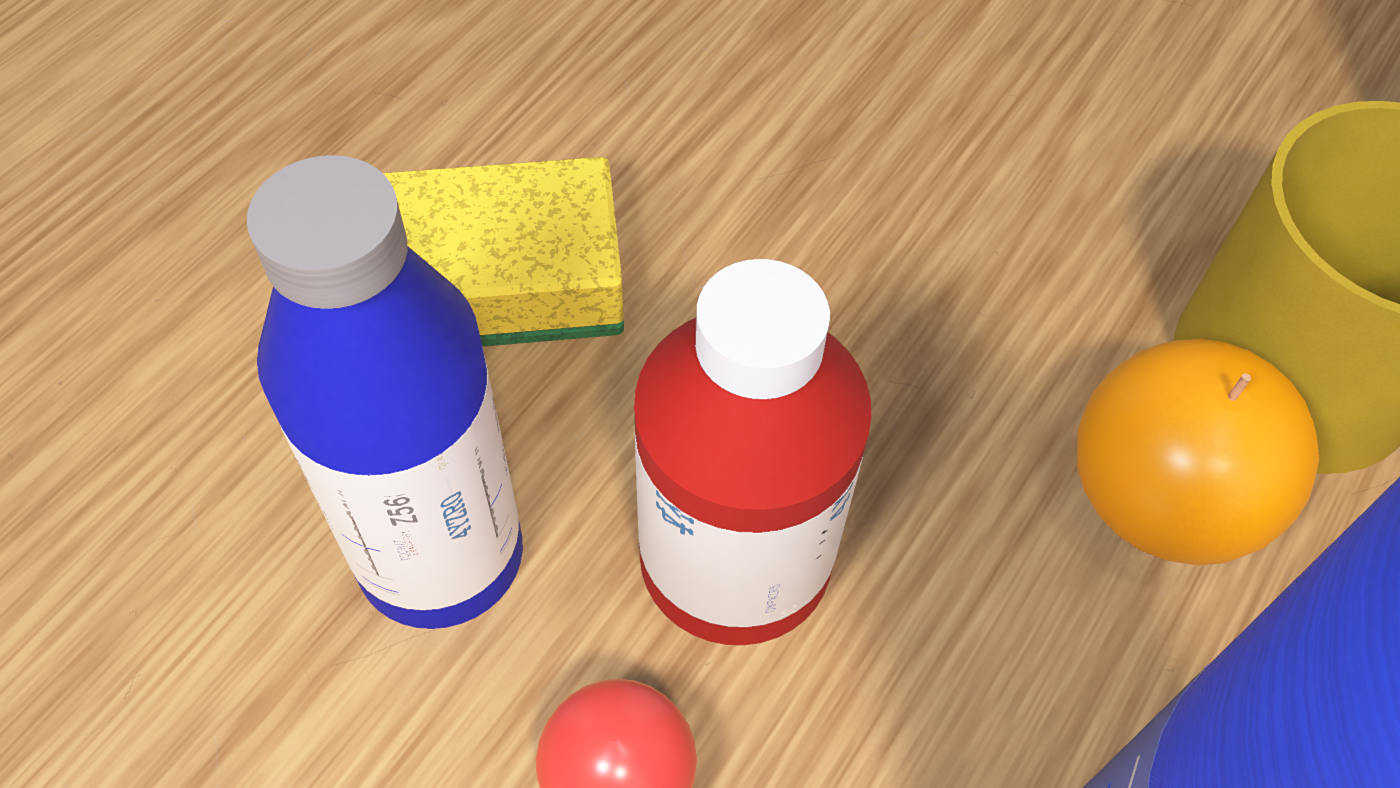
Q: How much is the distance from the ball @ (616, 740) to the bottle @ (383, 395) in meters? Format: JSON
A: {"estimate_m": 0.108}
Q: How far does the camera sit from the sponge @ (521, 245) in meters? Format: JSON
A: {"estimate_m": 0.426}
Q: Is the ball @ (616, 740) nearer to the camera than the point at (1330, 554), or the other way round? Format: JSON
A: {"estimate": "point at (1330, 554)"}
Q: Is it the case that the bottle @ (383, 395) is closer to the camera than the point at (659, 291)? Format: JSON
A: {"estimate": true}
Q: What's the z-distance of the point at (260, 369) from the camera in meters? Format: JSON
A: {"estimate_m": 0.299}
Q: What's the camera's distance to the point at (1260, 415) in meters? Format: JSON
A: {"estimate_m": 0.362}
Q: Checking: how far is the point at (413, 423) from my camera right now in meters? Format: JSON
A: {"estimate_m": 0.294}
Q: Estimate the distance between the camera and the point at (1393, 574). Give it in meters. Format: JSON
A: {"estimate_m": 0.146}
